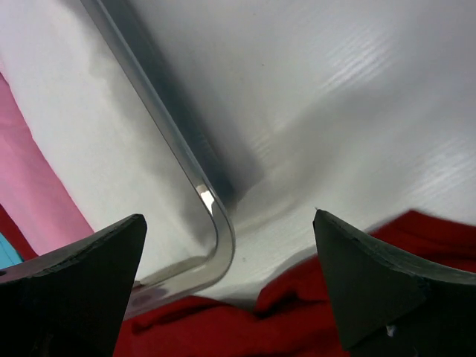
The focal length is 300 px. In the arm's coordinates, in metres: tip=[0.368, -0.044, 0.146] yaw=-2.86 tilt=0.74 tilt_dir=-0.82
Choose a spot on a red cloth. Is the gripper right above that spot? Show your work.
Red cloth: pixel (290, 323)
Spot straight below the gripper: (284, 175)
Error right in the picture: about 0.012 m
Error up in the picture: about -0.132 m
Picture right, in the arm's axes = (cos(yaw), sin(yaw)) = (cos(-2.86), sin(-2.86)) = (-0.961, -0.278)
Picture up, in the arm's axes = (-sin(yaw), cos(yaw)) = (0.278, -0.961)
Move = error right * picture right + error up * picture up = 0.012 * (-0.961, -0.278) + (-0.132) * (0.278, -0.961) = (-0.048, 0.124) m
Target = tip + move = (0.368, -0.044) + (-0.048, 0.124) = (0.320, 0.080) m
Length of the move = sqrt((-0.048)^2 + 0.124^2) = 0.133 m
Lined up (within 0.02 m)? 0.133 >= 0.02, so no
